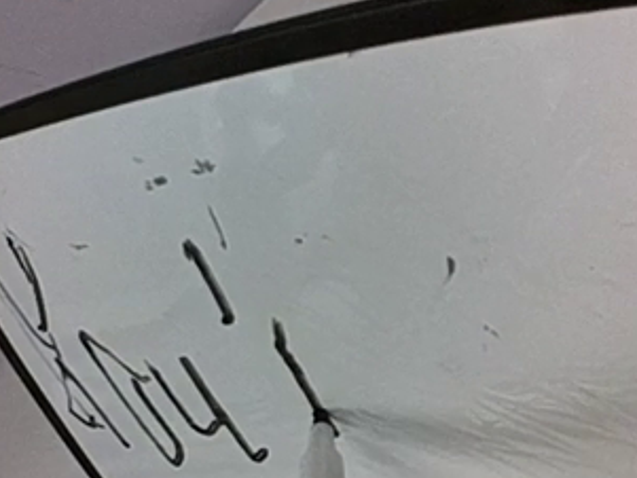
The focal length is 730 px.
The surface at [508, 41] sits 3 inches from the camera.
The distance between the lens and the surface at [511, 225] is 4 inches.
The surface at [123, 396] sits 7 inches from the camera.
